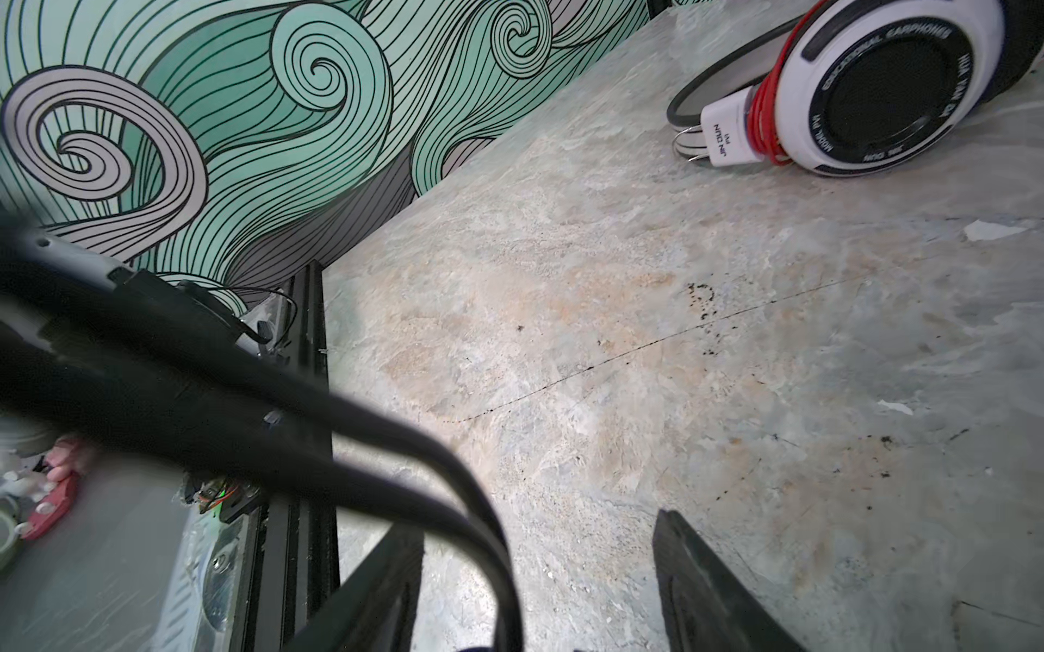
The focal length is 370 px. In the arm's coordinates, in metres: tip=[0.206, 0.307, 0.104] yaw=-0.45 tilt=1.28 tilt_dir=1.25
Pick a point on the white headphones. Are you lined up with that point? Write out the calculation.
White headphones: pixel (846, 89)
Spot straight below the gripper: (624, 606)
Gap right in the image: about 0.177 m
Gap up in the image: about 0.197 m
Image right, in the arm's axes = (cos(yaw), sin(yaw)) = (cos(-0.45), sin(-0.45)) = (0.900, -0.435)
Image up, in the arm's axes = (-sin(yaw), cos(yaw)) = (0.435, 0.900)
Move = gap right * image right + gap up * image up = 0.177 * (0.900, -0.435) + 0.197 * (0.435, 0.900) = (0.245, 0.100) m
New position = tip + move = (0.206, 0.307) + (0.245, 0.100) = (0.451, 0.407) m
Distance to move = sqrt(0.245^2 + 0.100^2) = 0.265 m
Lined up (within 0.02 m)? 0.265 >= 0.02, so no
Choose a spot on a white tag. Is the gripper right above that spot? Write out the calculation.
White tag: pixel (723, 118)
Spot straight below the gripper: (624, 606)
Gap right in the image: about 0.131 m
Gap up in the image: about 0.249 m
Image right, in the arm's axes = (cos(yaw), sin(yaw)) = (cos(-0.45), sin(-0.45)) = (0.900, -0.435)
Image up, in the arm's axes = (-sin(yaw), cos(yaw)) = (0.435, 0.900)
Move = gap right * image right + gap up * image up = 0.131 * (0.900, -0.435) + 0.249 * (0.435, 0.900) = (0.226, 0.167) m
New position = tip + move = (0.206, 0.307) + (0.226, 0.167) = (0.432, 0.474) m
Distance to move = sqrt(0.226^2 + 0.167^2) = 0.281 m
Lined up (within 0.02 m)? 0.281 >= 0.02, so no
